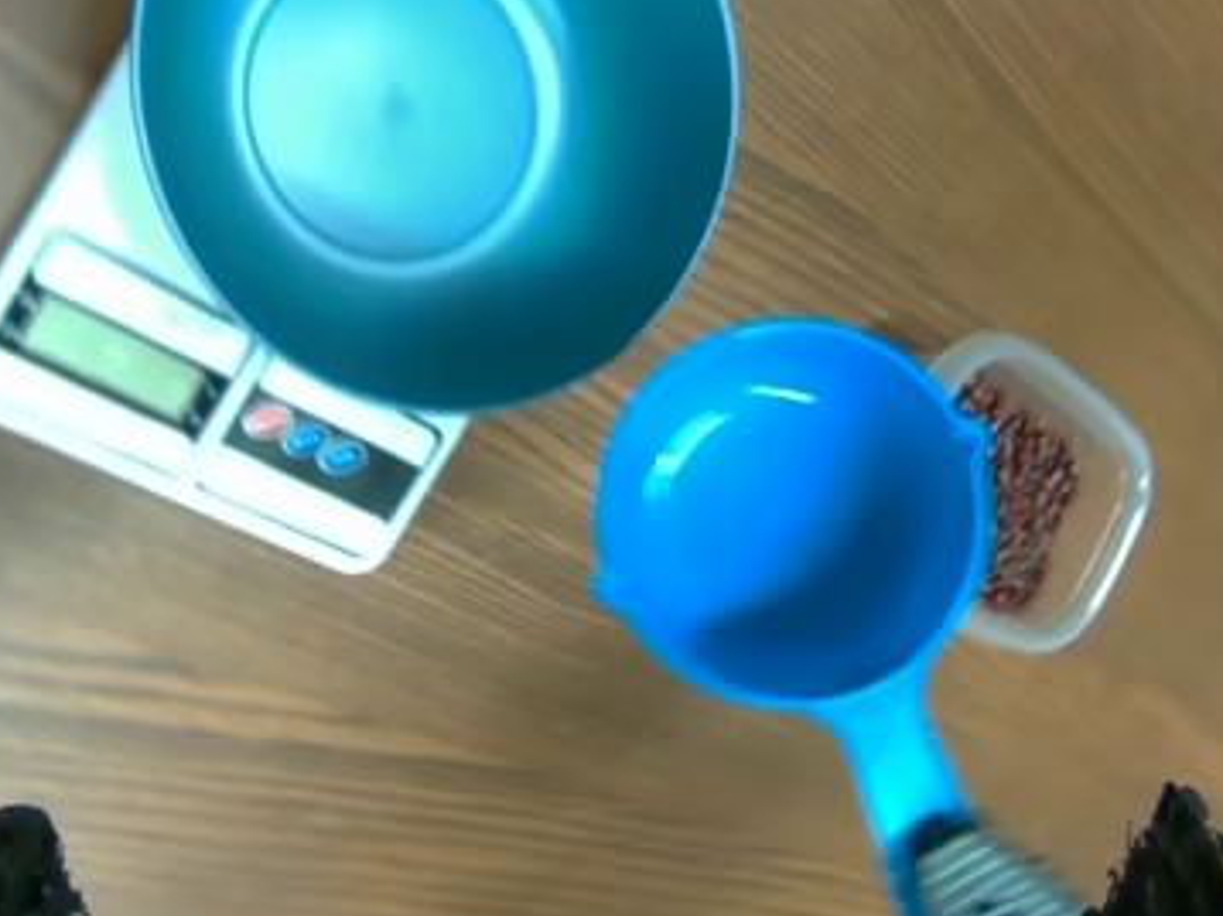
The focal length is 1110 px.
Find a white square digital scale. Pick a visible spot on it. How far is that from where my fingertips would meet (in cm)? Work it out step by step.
Where the fingertips would meet: at (608, 873), depth ≈ 9.5 cm
White square digital scale: at (111, 364), depth ≈ 34.3 cm
Forward = object depth − fingertip depth = 34.3 − 9.5 = 24.8 cm
Right of the fingertips ≈ -15.6 cm
Down from the fingertips ≈ -7.0 cm
Straight-line distance = √(forward² + right² + down²) = √(24.8² + (-15.6)² + (-7.0)²) = 30.1 cm
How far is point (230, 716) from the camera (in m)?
0.41
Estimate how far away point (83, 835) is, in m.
0.39
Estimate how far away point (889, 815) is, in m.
0.25
